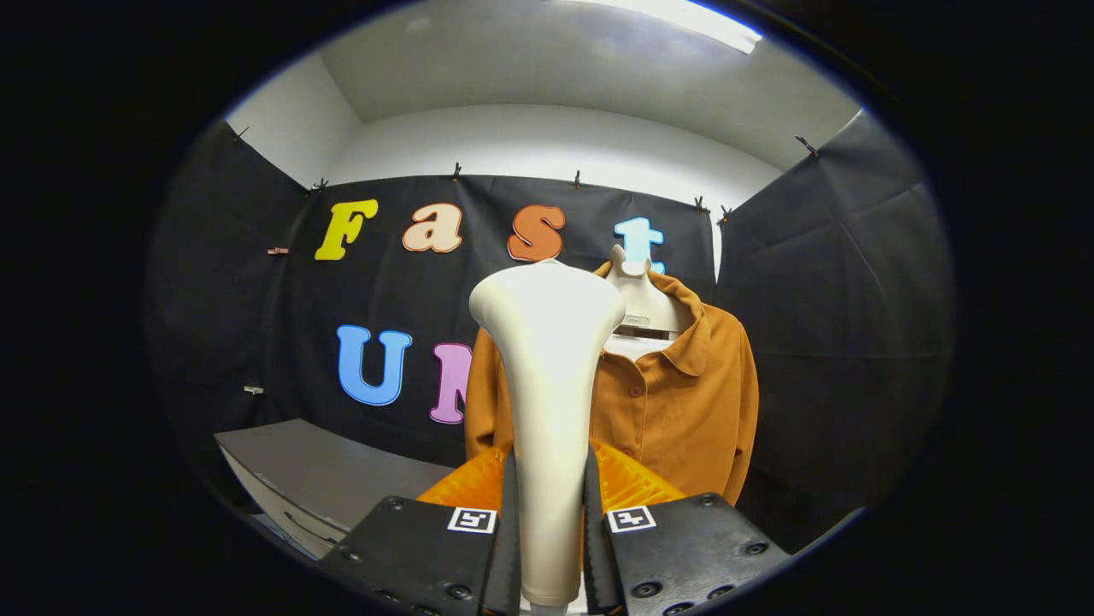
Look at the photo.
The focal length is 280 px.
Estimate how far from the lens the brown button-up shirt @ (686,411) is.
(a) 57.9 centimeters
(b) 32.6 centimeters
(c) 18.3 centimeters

b

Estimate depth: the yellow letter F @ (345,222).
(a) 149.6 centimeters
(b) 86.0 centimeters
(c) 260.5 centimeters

b

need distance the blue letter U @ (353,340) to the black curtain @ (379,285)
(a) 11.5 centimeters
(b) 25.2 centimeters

b

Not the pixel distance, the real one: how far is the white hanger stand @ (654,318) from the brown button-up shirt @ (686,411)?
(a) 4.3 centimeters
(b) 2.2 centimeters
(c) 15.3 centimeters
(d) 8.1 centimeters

c

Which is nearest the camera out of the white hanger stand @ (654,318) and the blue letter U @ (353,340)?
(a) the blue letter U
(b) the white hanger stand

b

